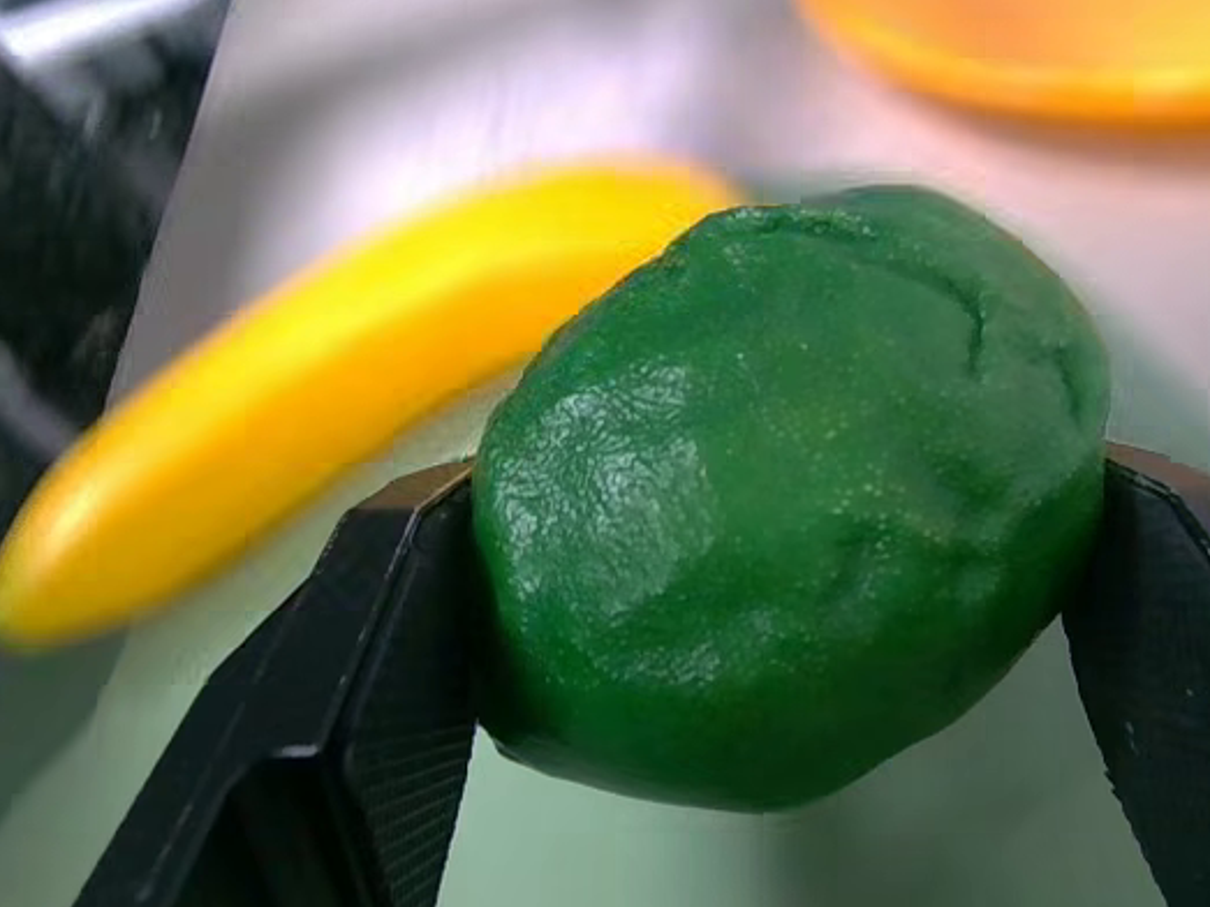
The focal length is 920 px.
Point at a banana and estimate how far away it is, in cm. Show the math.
Position in the image: (301, 389)
Edges: (277, 292), (383, 447)
Apparent span = √((383 − 277)² + (447 − 292)²) = 188 px
Physical span ≈ 3.4 cm
Distance from the camera = focal length × physical span ÷ apparent span = 920 × 3.4 ÷ 188 = 16.6 cm
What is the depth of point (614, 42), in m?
0.277
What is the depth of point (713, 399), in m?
0.071
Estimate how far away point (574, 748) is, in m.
0.073
